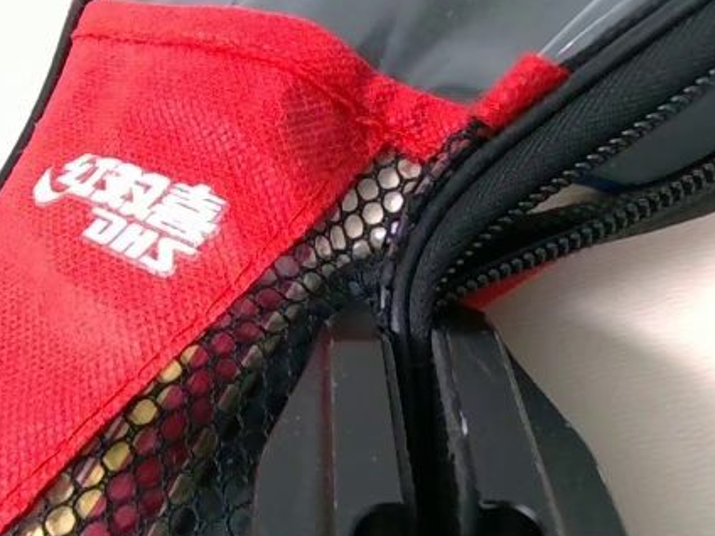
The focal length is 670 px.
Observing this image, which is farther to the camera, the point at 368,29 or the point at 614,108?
the point at 368,29

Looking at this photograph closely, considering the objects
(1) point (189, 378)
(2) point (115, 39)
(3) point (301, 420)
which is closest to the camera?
(3) point (301, 420)

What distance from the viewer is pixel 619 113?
0.077 m

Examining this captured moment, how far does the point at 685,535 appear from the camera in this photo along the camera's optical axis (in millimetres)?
90

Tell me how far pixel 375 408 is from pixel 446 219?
0.085 ft

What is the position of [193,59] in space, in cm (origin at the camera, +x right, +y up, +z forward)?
(-2.8, 3.6, 11.4)

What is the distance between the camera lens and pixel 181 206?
0.101 metres

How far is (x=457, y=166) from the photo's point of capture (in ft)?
0.272

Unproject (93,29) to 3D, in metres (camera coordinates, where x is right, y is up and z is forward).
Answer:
(-0.056, 0.050, 0.137)

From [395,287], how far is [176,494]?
40mm

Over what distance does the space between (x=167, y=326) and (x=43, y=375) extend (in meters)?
0.021

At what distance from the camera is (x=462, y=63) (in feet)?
0.339

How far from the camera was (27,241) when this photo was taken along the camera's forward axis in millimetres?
111

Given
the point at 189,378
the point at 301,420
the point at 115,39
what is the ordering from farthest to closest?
the point at 115,39, the point at 189,378, the point at 301,420

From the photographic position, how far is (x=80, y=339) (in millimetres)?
97

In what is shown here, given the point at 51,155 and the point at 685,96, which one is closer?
the point at 685,96

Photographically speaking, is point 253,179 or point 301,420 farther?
point 253,179

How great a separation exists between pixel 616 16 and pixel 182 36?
0.073 m

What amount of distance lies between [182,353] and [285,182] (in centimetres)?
2.9

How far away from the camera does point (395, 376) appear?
7.2 cm

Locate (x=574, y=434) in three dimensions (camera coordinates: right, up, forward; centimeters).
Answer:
(2.2, -1.7, 6.7)

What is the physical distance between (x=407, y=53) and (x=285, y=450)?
6.9 centimetres

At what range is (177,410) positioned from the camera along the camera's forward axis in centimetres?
9.1
